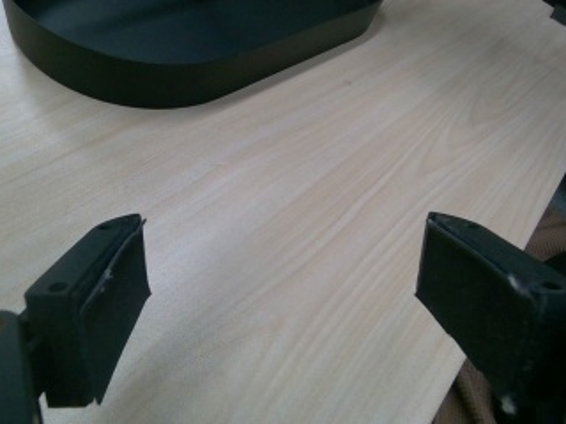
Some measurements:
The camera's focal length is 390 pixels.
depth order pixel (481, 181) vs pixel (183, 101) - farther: pixel (481, 181)
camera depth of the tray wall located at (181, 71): 187 mm
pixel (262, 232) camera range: 183 mm
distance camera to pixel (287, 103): 239 mm
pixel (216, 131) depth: 207 mm
